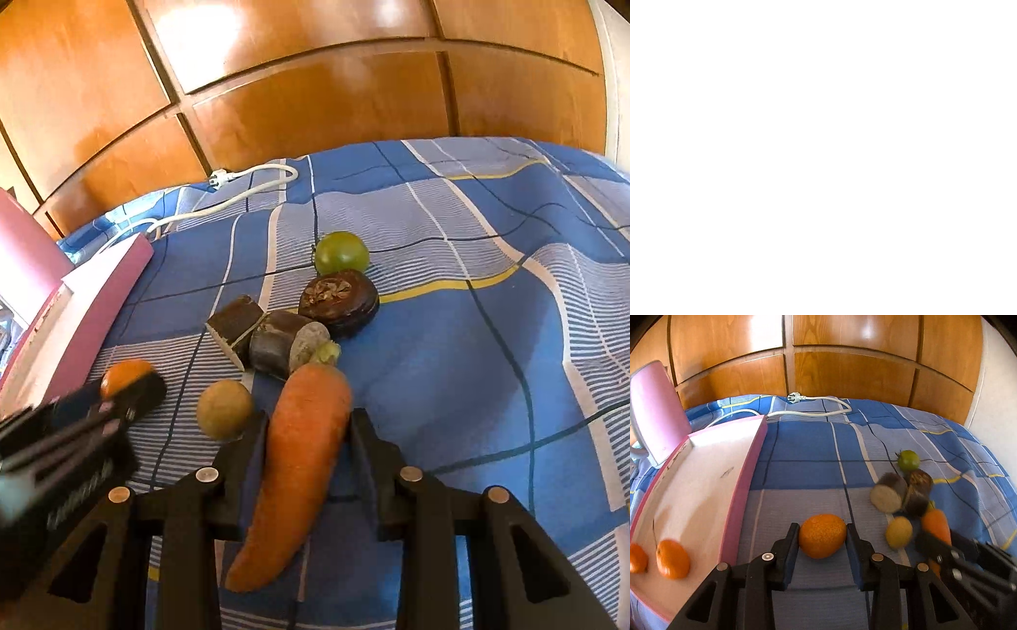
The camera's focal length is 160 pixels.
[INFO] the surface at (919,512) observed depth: 5 inches.
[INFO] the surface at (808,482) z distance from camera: 7 inches.
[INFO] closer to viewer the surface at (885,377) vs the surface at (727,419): The surface at (727,419).
